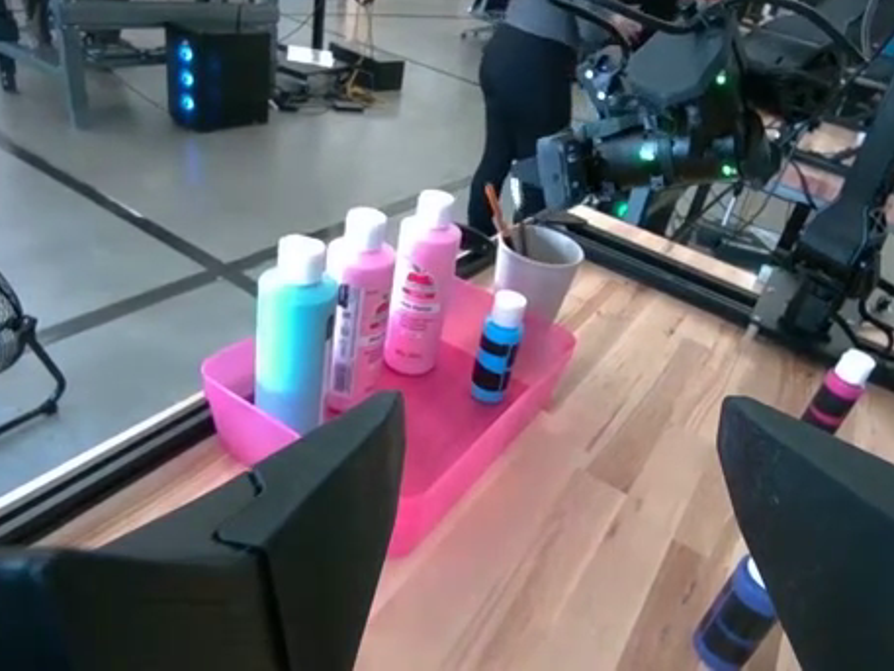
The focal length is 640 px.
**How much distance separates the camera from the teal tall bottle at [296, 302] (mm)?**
387 mm.

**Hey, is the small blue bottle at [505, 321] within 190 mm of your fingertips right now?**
No.

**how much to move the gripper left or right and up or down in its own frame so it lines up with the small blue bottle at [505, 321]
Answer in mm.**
12 mm left, 120 mm down.

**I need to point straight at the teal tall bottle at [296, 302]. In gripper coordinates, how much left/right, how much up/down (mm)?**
140 mm left, 64 mm down.

